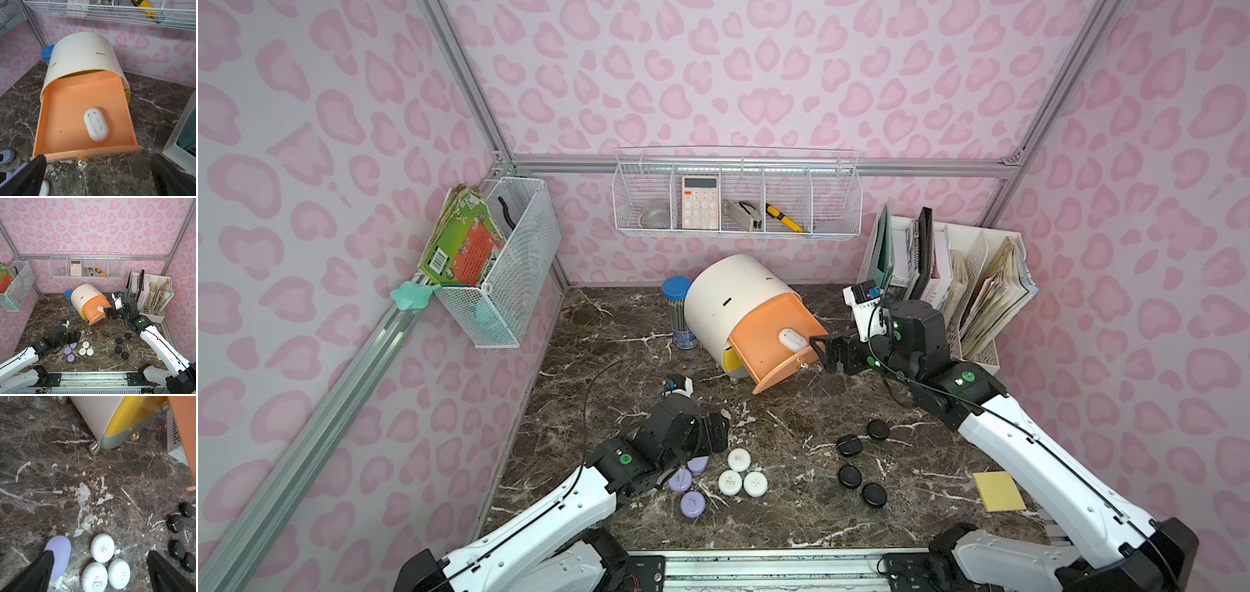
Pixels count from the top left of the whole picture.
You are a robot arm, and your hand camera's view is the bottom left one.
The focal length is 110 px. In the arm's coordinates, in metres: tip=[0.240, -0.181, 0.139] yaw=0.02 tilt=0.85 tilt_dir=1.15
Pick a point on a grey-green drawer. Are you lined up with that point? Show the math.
Grey-green drawer: pixel (108, 442)
Spot straight below the gripper: (70, 540)
Gap right in the picture: about 0.037 m
Gap up in the picture: about 0.155 m
Picture right, in the arm's axes = (cos(yaw), sin(yaw)) = (cos(0.02), sin(0.02)) = (1.000, 0.020)
Picture up, in the arm's axes = (-sin(yaw), cos(yaw)) = (-0.020, 1.000)
Move = gap right * picture right + gap up * picture up = 0.037 * (1.000, 0.020) + 0.155 * (-0.020, 1.000) = (0.034, 0.156) m
Goal = tip + move = (0.240, -0.181) + (0.034, 0.156) = (0.274, -0.025) m
Length of the move = sqrt(0.034^2 + 0.156^2) = 0.160 m
Lined up (within 0.02 m)? 0.160 >= 0.02, so no
